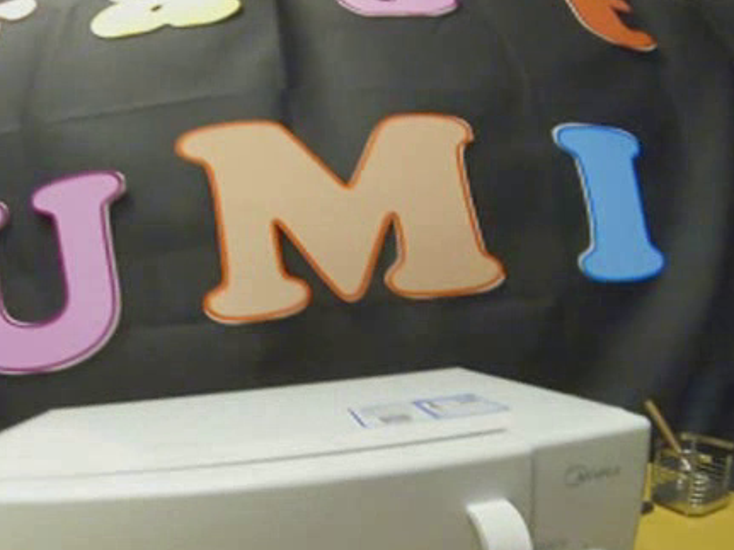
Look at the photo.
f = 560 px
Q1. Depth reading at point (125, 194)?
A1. 0.577 m

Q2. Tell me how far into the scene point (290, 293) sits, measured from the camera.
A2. 0.593 m

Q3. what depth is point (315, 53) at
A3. 0.649 m

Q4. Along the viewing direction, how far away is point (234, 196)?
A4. 0.594 m

